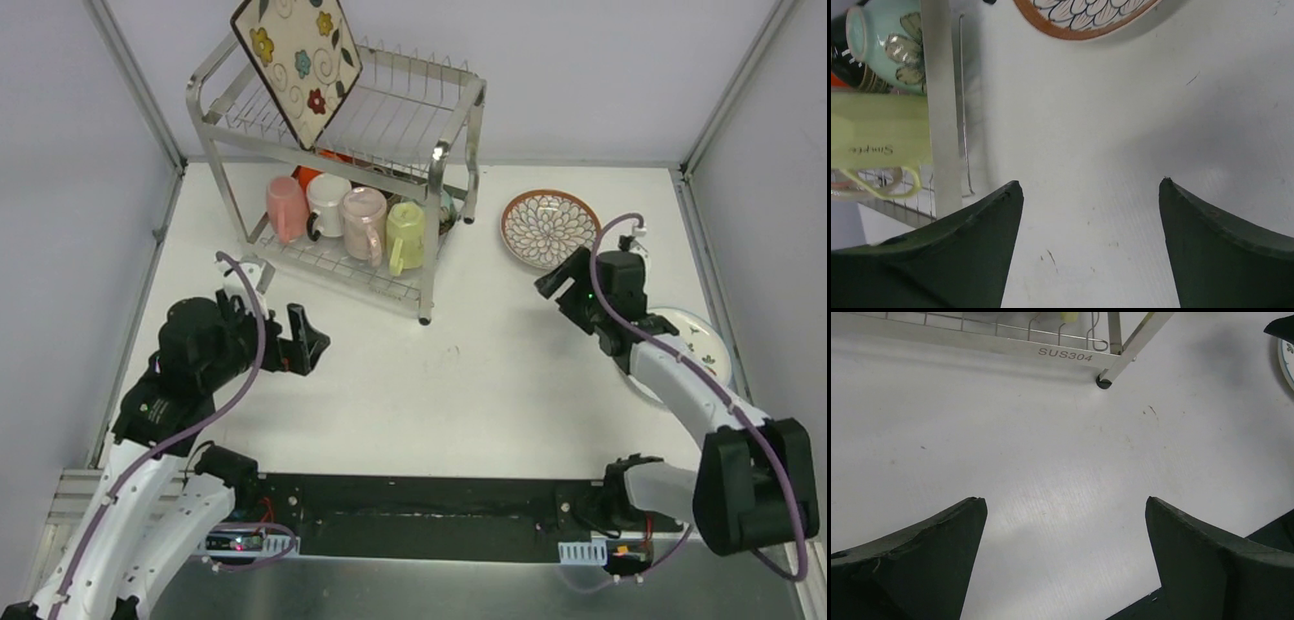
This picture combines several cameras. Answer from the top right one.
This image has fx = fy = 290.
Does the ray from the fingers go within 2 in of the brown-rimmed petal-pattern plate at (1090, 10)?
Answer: Yep
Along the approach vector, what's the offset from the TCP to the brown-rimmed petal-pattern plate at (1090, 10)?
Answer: 0.165 m
